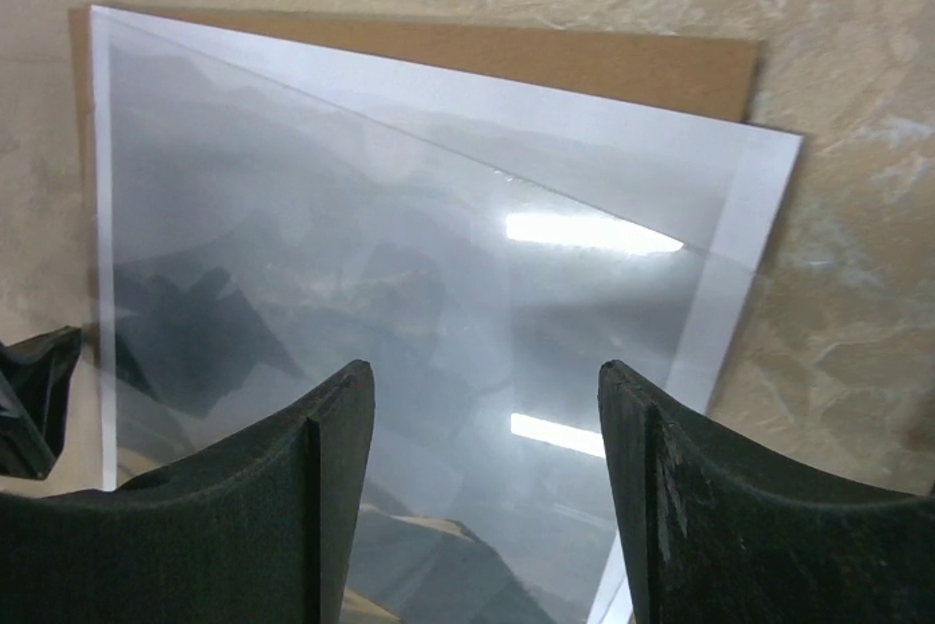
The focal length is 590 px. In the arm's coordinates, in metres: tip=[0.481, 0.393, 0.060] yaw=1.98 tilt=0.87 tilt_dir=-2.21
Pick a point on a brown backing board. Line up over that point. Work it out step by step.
Brown backing board: at (517, 48)
Going straight down, the gripper lands at: (549, 344)
Gap right in the image ~ -0.010 m
Gap up in the image ~ 0.088 m
Image right, in the arm's axes = (cos(yaw), sin(yaw)) = (cos(1.98), sin(1.98)) = (-0.398, 0.917)
Image up, in the arm's axes = (-sin(yaw), cos(yaw)) = (-0.917, -0.398)
Move = gap right * image right + gap up * image up = -0.010 * (-0.398, 0.917) + 0.088 * (-0.917, -0.398) = (-0.077, -0.044) m
New position = tip + move = (0.481, 0.393) + (-0.077, -0.044) = (0.404, 0.349) m
Distance to move = sqrt((-0.077)**2 + (-0.044)**2) = 0.089 m
Lined up before moving (within 0.02 m)? 0.089 >= 0.02, so no
